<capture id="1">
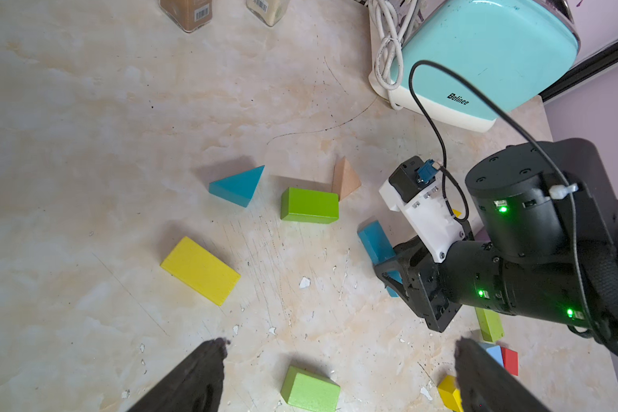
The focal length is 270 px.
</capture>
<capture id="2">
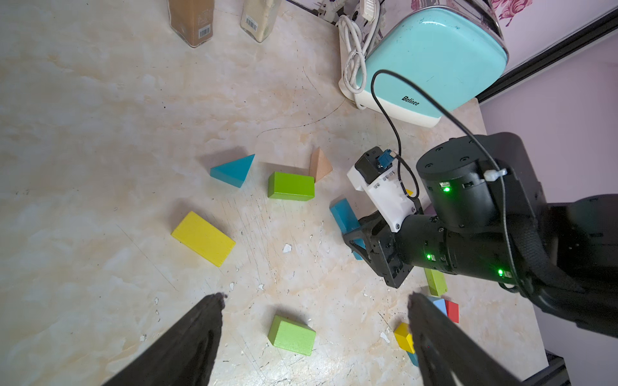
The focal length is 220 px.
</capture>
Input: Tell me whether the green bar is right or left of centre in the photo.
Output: Right.
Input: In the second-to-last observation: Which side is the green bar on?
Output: Right.
